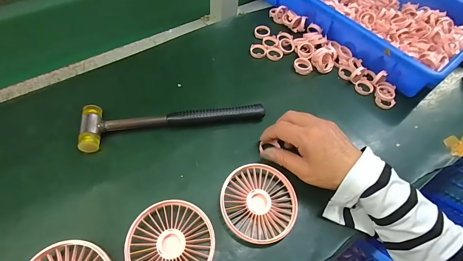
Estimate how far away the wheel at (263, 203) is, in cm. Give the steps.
Edges: (257, 163), (257, 244)
Real size ≈ 9.5 cm
Size in the image = 244 - 163 = 81 px
Focal length ≈ 270 px
Distance = focal length · real size / size in the image = 270 · 9.5 / 81 = 31.7 cm
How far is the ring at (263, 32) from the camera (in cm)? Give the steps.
Edges: (254, 32), (270, 32)
Real size ≈ 3.0 cm
Size in the image = 270 - 254 = 16 px
Distance = focal length · real size / size in the image = 270 · 3.0 / 16 = 50.6 cm
